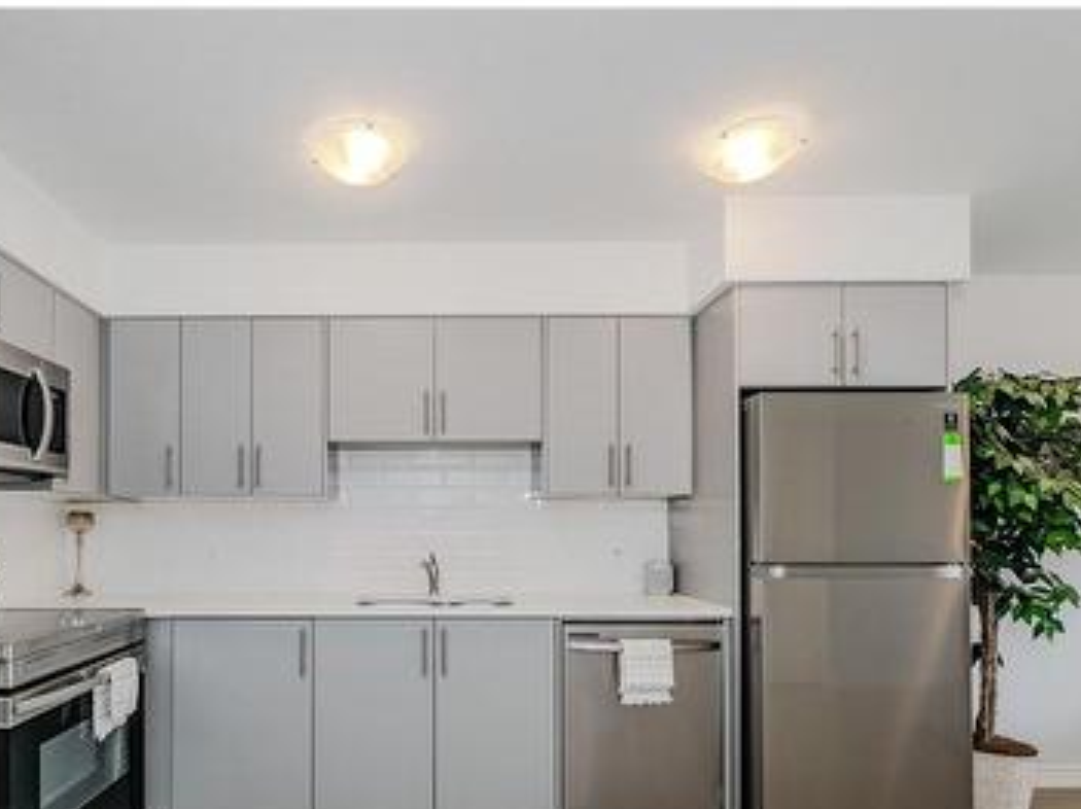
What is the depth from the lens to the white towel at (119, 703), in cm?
284.2
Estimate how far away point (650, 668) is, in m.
3.258
